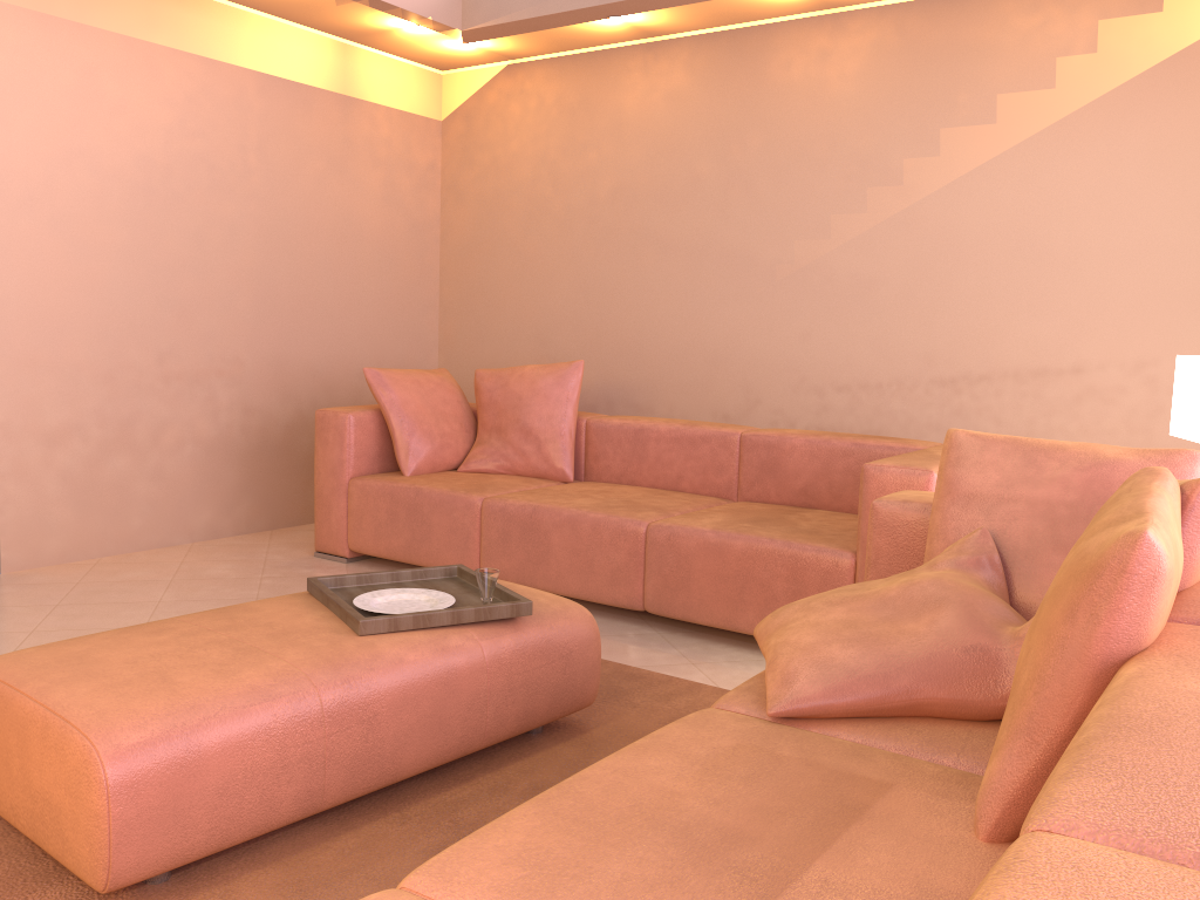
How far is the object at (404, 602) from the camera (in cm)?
248.0
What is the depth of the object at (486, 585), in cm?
250.1
